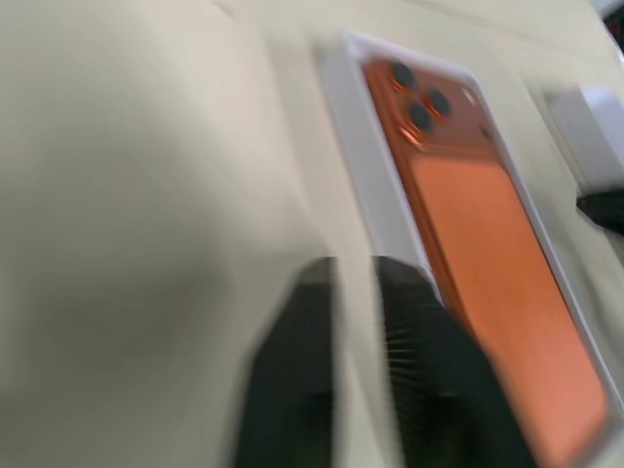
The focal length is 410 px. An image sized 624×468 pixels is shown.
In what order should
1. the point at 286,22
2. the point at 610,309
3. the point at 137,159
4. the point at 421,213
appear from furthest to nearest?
the point at 610,309 > the point at 286,22 > the point at 421,213 > the point at 137,159

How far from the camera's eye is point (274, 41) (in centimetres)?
16.5

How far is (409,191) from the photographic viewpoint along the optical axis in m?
0.142

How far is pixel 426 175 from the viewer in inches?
5.84

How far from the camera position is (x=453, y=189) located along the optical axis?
0.155 m

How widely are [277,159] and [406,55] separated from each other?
0.079 metres

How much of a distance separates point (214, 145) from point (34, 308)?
0.066 metres

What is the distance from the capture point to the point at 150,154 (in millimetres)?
115

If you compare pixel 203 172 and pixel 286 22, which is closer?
pixel 203 172

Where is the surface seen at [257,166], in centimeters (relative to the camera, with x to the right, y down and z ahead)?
(-1.8, -2.2, 13.4)

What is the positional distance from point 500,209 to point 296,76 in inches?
4.02

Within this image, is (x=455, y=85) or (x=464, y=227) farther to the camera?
(x=455, y=85)

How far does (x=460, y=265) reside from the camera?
0.461ft

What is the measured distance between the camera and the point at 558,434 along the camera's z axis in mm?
136

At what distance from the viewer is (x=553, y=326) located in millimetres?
158

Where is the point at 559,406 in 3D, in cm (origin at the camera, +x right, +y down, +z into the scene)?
(8.9, 6.2, 14.2)

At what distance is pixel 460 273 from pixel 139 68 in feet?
0.405

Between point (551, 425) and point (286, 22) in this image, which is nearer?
point (551, 425)

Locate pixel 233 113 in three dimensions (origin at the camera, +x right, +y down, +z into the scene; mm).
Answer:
(-26, -41, 137)

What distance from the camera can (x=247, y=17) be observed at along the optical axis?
161 mm

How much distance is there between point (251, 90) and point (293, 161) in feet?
0.101

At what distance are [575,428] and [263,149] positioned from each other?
0.149 metres

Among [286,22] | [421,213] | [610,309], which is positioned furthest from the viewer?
[610,309]
